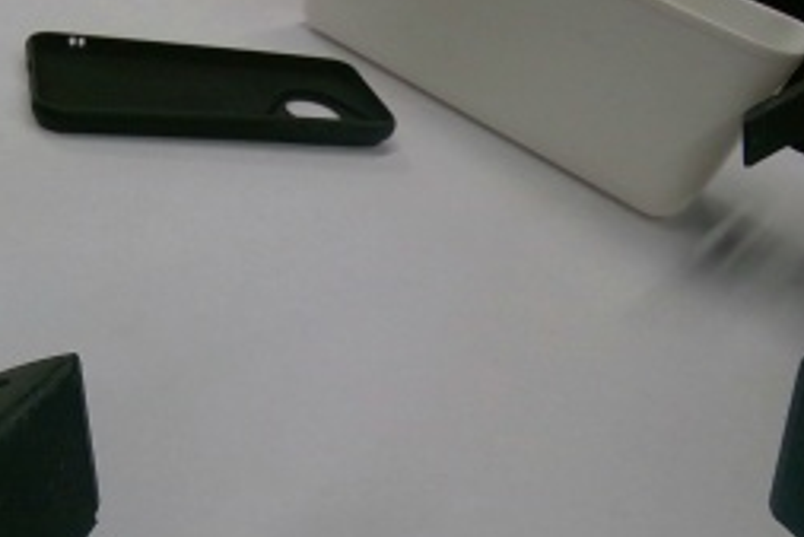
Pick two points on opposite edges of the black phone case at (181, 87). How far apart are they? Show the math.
True size ≈ 16.9 cm
Edge pixels: (31, 80), (377, 97)
Size in pixels = √((377 − 31)² + (97 − 80)²) = 346 px
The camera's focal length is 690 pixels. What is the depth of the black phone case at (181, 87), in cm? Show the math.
Distance = focal length × true size / size in pixels = 690 × 16.9 / 346 = 33.7 cm
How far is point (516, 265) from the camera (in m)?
0.299
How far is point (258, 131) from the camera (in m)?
0.316
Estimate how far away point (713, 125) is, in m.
0.324
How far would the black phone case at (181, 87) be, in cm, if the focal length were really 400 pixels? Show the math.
Distance = focal length × true size / size in pixels = 400 × 16.9 / 346 = 19.5 cm
